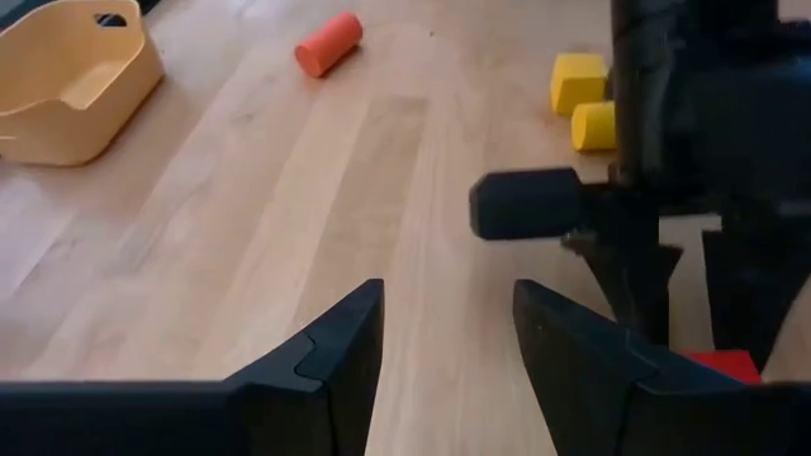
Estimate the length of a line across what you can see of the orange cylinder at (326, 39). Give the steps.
Actual span ≈ 2.8 cm
Edges: (319, 30), (340, 56)
Apparent span = sqrt((340 - 319)^2 + (56 - 30)^2) = 33 px
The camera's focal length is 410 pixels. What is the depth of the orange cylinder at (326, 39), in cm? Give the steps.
Depth = focal length * actual span / apparent span = 410 * 2.8 / 33 = 34.8 cm
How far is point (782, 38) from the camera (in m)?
0.147
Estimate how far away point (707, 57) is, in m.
0.149
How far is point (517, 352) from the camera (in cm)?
20.6
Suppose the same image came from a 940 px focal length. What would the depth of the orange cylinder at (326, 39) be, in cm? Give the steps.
Depth = focal length * actual span / apparent span = 940 * 2.8 / 33 = 79.8 cm
